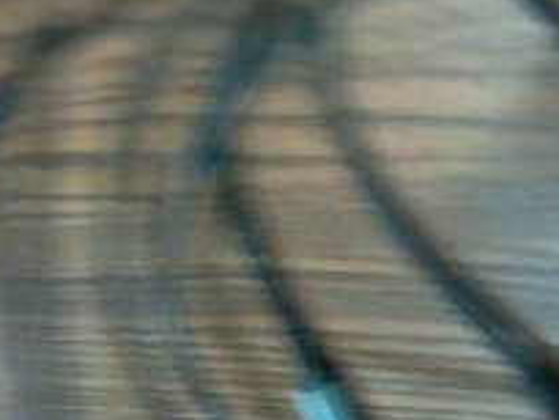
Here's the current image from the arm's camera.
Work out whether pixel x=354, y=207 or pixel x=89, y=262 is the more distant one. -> Pixel x=89, y=262
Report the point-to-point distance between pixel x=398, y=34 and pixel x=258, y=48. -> About 33 mm
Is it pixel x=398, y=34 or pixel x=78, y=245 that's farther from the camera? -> Pixel x=78, y=245
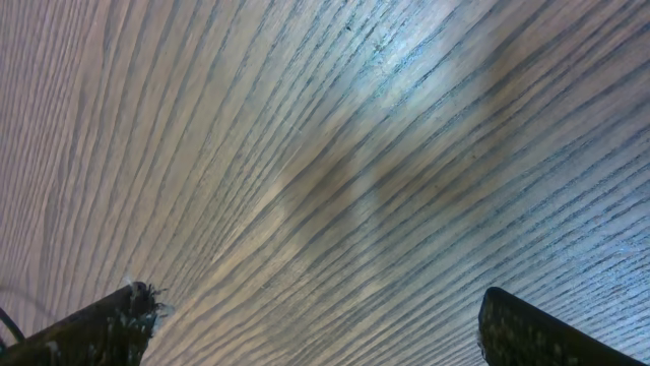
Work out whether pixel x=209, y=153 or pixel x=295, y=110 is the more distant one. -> Pixel x=209, y=153
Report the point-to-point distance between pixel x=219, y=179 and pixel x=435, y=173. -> About 104 mm
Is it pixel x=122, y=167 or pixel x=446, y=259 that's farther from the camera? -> Pixel x=122, y=167
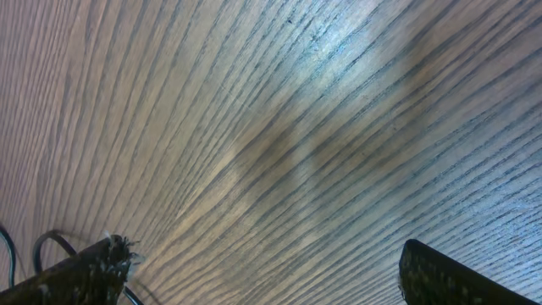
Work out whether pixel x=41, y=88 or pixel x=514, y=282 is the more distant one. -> Pixel x=41, y=88
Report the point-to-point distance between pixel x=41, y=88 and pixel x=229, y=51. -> About 156 mm
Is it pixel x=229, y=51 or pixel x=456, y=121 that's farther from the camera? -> Pixel x=229, y=51
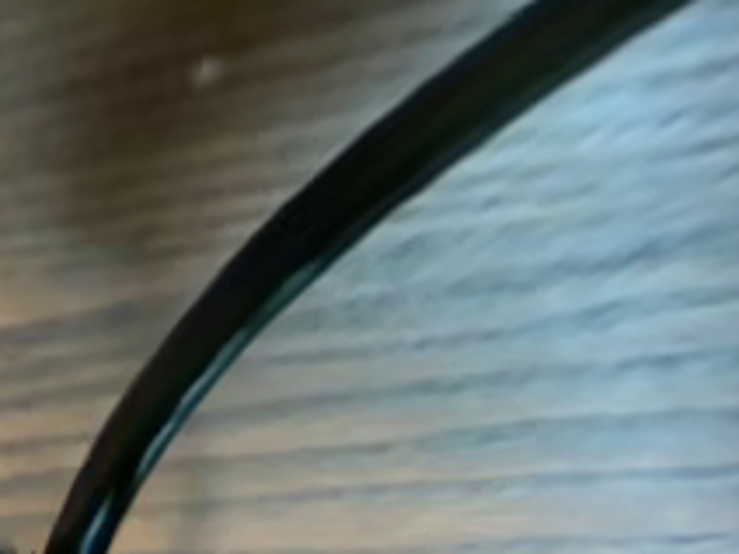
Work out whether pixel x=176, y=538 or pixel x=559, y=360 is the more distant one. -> Pixel x=176, y=538
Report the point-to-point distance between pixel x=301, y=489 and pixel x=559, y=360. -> About 38 mm
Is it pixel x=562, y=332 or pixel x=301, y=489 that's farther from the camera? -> Pixel x=301, y=489
